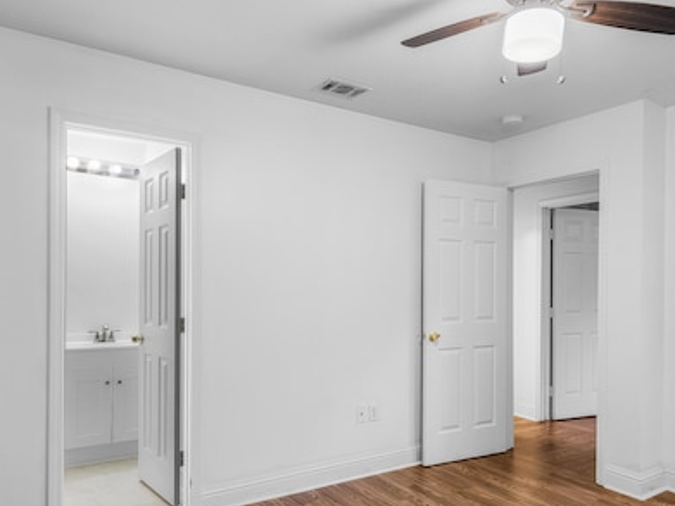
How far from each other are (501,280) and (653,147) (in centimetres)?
139

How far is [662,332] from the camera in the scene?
3.65m

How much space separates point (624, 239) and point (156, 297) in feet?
10.1

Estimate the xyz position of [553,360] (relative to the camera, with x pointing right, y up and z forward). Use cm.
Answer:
(219, -110, 554)

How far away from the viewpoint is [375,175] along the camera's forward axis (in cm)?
396

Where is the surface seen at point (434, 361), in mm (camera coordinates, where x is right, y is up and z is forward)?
(708, -805, 3989)

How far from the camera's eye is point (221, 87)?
10.9ft

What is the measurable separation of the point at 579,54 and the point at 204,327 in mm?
2507

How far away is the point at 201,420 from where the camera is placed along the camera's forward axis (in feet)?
10.2

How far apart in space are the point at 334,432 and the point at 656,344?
2213 millimetres

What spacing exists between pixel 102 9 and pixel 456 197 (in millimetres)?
2655

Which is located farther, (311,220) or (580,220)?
(580,220)

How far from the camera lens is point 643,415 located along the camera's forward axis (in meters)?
3.47

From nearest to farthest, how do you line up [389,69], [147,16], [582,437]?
[147,16] → [389,69] → [582,437]

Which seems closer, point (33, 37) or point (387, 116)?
point (33, 37)

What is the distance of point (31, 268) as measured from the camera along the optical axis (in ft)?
8.75

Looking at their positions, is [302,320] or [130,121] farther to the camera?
[302,320]

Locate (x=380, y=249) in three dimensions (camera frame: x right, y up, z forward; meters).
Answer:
(0.31, 0.02, 3.94)

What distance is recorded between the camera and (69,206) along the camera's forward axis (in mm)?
4349

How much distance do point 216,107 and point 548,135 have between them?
8.05ft

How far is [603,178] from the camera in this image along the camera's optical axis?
12.4ft

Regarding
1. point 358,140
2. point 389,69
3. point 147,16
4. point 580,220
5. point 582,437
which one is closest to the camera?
point 147,16

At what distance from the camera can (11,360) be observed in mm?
2577
